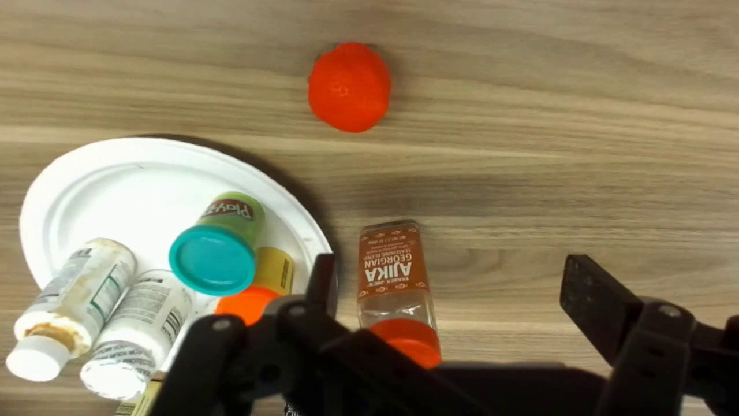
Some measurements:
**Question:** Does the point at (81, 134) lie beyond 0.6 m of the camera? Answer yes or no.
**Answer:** no

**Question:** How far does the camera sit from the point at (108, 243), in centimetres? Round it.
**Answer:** around 30 cm

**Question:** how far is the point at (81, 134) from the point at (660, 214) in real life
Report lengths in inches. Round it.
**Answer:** around 15 in

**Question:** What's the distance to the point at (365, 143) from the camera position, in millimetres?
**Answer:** around 270 mm

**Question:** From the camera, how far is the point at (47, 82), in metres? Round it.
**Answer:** around 0.25 m

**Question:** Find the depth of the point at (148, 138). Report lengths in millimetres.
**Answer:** around 249 mm

